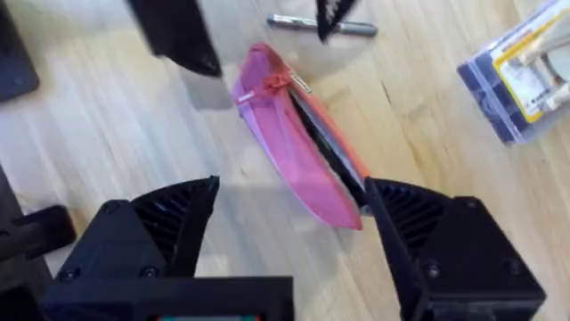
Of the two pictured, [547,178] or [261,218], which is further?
[547,178]

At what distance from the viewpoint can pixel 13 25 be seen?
0.364 m

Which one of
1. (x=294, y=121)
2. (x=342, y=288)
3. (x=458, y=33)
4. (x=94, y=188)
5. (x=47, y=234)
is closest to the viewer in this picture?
(x=294, y=121)

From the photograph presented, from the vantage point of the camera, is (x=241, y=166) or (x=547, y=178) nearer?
(x=241, y=166)

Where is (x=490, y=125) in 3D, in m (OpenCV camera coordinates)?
(0.277, -0.042, 0.448)

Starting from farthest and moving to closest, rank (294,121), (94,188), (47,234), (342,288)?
(342,288), (94,188), (47,234), (294,121)

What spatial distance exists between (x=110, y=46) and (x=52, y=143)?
12.8cm

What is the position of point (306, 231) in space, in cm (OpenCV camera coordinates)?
(2.2, 9.5, 40.8)

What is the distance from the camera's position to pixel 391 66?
1.409 feet

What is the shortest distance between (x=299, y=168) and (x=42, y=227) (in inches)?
10.80

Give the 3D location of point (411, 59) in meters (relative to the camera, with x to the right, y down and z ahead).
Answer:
(0.162, -0.129, 0.434)

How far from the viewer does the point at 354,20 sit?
42.4 centimetres

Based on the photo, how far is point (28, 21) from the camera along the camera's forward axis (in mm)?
367

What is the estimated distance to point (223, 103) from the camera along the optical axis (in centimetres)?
39.7

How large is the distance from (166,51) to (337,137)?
0.557ft

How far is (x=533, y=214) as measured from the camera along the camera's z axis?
17.86 inches

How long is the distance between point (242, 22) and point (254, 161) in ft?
0.566

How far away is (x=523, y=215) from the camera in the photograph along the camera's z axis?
17.77 inches

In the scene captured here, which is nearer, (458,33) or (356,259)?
(356,259)

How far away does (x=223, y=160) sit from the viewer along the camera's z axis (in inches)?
15.55

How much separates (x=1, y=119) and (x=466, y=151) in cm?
56.6

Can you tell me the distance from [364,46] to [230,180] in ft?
0.800

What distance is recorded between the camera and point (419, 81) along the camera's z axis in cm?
43.4
